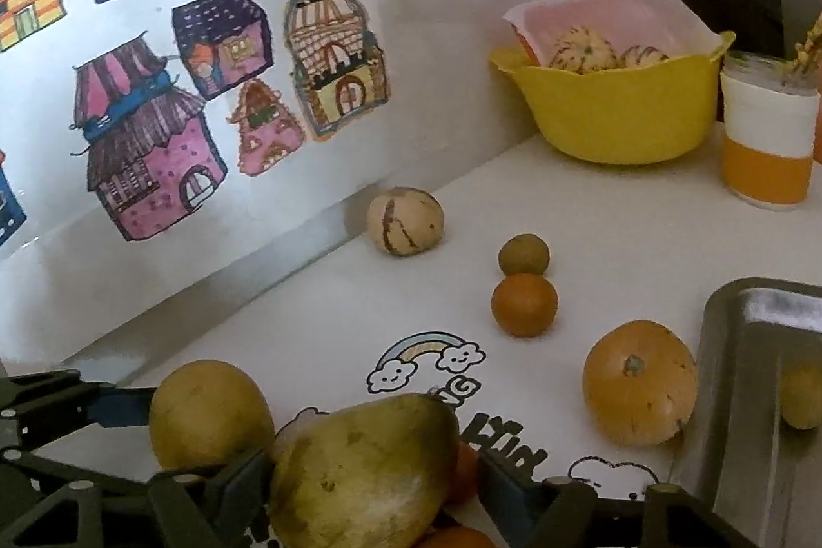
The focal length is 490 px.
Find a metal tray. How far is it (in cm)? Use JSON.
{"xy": [755, 478], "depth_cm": 13.7}
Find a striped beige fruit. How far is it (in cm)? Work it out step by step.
Pixel: (406, 221)
Edges: (366, 222), (444, 222)
Apparent size = 444 − 366 = 78 px
Actual size ≈ 5.1 cm
Distance from the camera = focal length × actual size / apparent size = 490 × 5.1 / 78 = 32.0 cm
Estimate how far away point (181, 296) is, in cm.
29.0
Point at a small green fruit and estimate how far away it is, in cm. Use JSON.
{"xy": [524, 254], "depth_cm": 25.6}
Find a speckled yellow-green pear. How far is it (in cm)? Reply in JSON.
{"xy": [360, 489], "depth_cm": 11.8}
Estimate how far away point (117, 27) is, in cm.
18.6
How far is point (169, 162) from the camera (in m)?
0.24
